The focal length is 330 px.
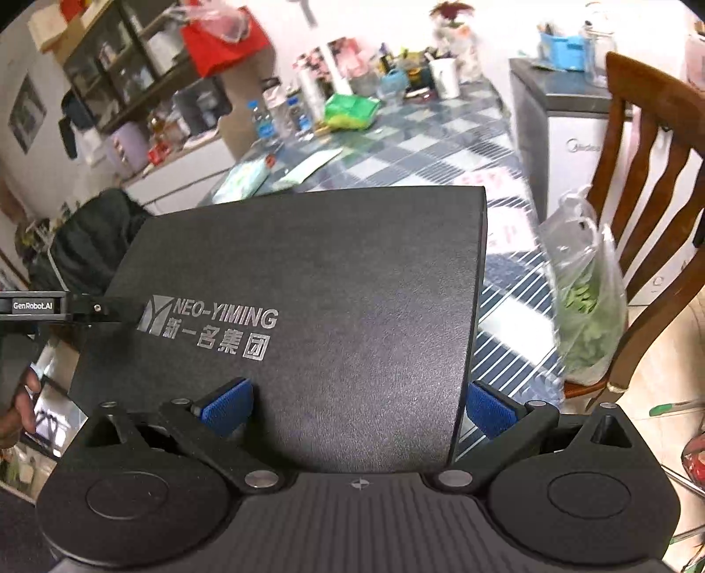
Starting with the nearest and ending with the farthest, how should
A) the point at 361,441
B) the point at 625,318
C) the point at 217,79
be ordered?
1. the point at 361,441
2. the point at 625,318
3. the point at 217,79

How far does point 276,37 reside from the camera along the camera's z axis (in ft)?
3.303

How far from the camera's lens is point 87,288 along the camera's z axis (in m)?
0.696

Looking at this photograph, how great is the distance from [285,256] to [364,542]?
0.147 meters

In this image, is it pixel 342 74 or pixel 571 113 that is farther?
pixel 342 74

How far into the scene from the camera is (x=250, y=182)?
0.738 metres

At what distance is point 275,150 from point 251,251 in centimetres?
90.9

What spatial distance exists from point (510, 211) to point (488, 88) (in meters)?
0.697

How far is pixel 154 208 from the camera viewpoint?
4.726ft

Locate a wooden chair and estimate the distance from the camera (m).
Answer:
(628, 200), 0.464 m

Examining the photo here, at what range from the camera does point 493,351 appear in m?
0.317

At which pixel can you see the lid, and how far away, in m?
(331, 281), 0.152 m

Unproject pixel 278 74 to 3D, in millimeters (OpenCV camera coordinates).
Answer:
(-356, -1007, 1162)

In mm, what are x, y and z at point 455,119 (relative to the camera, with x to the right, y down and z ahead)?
(240, -463, 712)

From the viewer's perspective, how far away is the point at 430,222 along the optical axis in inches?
5.96

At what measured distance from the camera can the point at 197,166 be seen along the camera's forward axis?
1188 millimetres

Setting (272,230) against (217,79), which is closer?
(272,230)

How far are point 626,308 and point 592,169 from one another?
0.483 meters

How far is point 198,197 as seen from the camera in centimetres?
133.1
